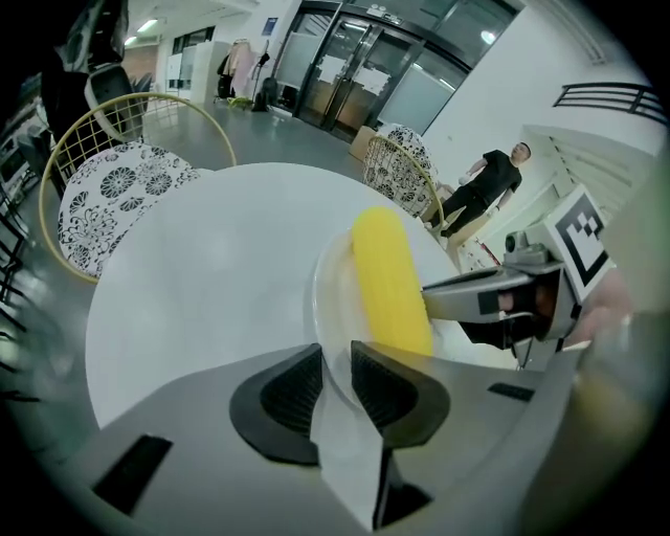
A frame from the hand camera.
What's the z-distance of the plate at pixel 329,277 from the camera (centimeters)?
about 14.5 cm
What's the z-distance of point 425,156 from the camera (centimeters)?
about 40.6 cm
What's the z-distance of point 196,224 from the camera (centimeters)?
about 11.7 cm
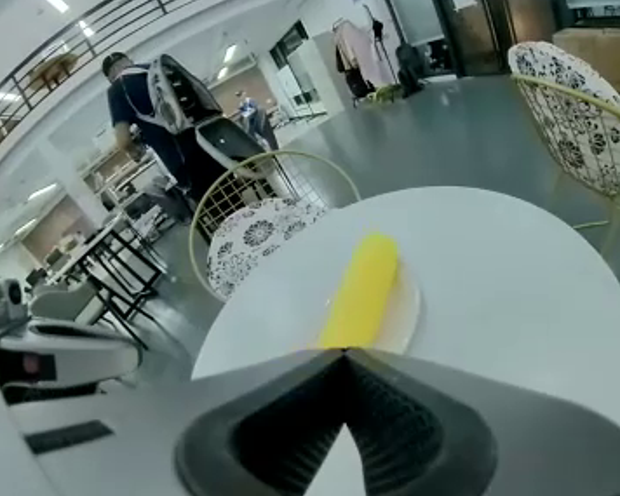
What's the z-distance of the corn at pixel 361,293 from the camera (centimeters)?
about 25.7 cm
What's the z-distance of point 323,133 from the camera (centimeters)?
about 390.6 cm
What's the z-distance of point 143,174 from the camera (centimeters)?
about 389.1 cm
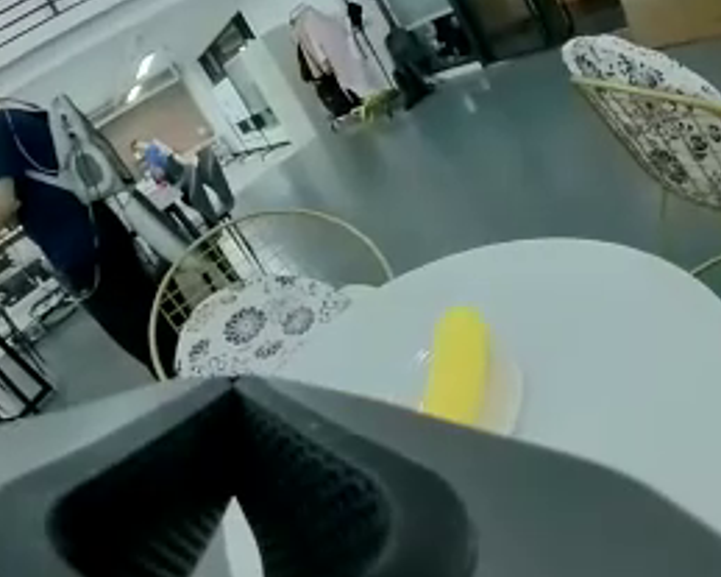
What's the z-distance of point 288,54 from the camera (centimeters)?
about 451.9 cm
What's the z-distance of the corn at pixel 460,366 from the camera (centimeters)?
about 40.2 cm
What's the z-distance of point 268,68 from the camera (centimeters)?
about 467.9 cm
